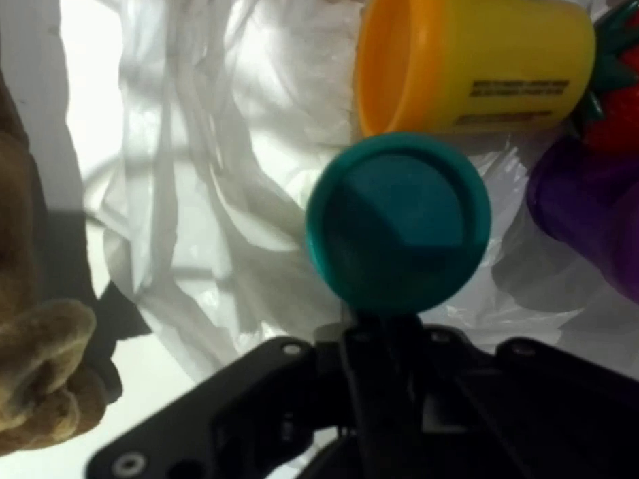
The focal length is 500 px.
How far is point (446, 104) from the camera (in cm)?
13.4
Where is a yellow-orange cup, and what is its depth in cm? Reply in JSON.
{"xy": [499, 74], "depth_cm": 13.3}
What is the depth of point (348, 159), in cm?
12.6
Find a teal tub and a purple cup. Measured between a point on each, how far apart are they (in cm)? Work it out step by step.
Teal tub: at (397, 224), depth ~ 13.3 cm
Purple cup: at (635, 224), depth ~ 14.0 cm
Gap across the image ~ 6.8 cm
Depth gap = 14.0 - 13.3 = 0.7 cm
Distance = sqrt(gap across the image**2 + depth gap**2) = sqrt(6.8**2 + 0.7**2) = 6.8 cm
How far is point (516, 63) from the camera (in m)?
0.134
